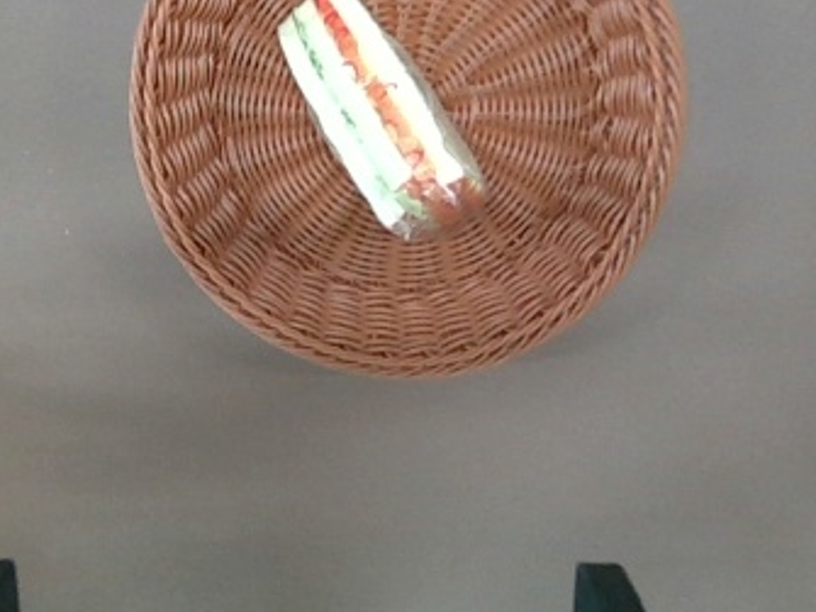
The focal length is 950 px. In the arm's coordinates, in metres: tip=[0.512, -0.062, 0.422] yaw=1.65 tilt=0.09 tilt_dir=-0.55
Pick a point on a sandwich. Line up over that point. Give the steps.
Sandwich: pixel (378, 110)
Spot straight below the gripper: (387, 193)
Offset right in the image: about -0.001 m
Offset up in the image: about 0.056 m
Image right, in the arm's axes = (cos(yaw), sin(yaw)) = (cos(1.65), sin(1.65)) = (-0.079, 0.997)
Image up, in the arm's axes = (-sin(yaw), cos(yaw)) = (-0.997, -0.079)
Move = offset right * image right + offset up * image up = -0.001 * (-0.079, 0.997) + 0.056 * (-0.997, -0.079) = (-0.056, -0.005) m
Target = tip + move = (0.512, -0.062) + (-0.056, -0.005) = (0.456, -0.067) m
Distance to move = sqrt((-0.056)^2 + (-0.005)^2) = 0.056 m
Already lined up (within 0.02 m)? 0.056 >= 0.02, so no
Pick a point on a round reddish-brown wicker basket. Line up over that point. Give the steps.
Round reddish-brown wicker basket: pixel (222, 215)
Spot straight below the gripper: (387, 193)
Offset right in the image: about -0.096 m
Offset up in the image: about -0.009 m
Image right, in the arm's axes = (cos(yaw), sin(yaw)) = (cos(1.65), sin(1.65)) = (-0.079, 0.997)
Image up, in the arm's axes = (-sin(yaw), cos(yaw)) = (-0.997, -0.079)
Move = offset right * image right + offset up * image up = -0.096 * (-0.079, 0.997) + (-0.009) * (-0.997, -0.079) = (0.017, -0.095) m
Target = tip + move = (0.512, -0.062) + (0.017, -0.095) = (0.529, -0.157) m
Distance to move = sqrt(0.017^2 + (-0.095)^2) = 0.097 m
Already lined up (within 0.02 m)? 0.097 >= 0.02, so no
